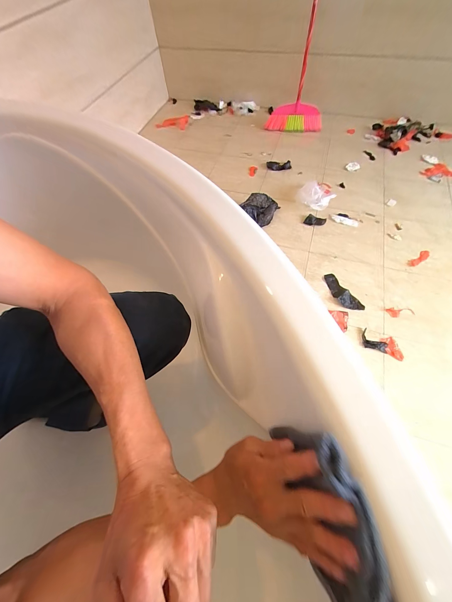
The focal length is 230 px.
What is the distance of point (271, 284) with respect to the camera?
0.905ft

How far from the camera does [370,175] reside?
1185 mm

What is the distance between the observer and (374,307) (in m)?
0.857

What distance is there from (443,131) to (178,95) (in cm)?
189.7

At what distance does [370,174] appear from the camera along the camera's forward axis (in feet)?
3.899

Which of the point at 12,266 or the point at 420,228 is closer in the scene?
the point at 12,266

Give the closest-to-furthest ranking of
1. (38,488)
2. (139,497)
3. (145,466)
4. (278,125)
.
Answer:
1. (139,497)
2. (145,466)
3. (38,488)
4. (278,125)

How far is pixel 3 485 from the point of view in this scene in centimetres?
49.2

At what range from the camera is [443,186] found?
1.124 m

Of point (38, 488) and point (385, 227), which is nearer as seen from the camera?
point (38, 488)

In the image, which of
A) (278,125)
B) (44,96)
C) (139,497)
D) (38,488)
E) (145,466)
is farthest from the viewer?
(278,125)

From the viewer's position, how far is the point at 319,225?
3.421ft

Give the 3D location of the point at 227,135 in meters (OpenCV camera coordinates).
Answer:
(0.009, -1.032, 1.438)

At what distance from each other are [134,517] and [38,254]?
27.7 centimetres

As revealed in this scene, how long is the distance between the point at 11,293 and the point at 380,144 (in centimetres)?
172.9

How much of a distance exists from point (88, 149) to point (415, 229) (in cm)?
121.9

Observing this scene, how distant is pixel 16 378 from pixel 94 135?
1.498ft

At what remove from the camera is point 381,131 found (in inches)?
52.42

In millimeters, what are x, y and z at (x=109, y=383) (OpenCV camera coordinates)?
(-132, 93, 260)

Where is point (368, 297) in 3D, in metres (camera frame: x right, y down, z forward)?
(0.540, -0.015, 0.874)

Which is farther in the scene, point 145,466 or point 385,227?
point 385,227

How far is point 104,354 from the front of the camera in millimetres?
270
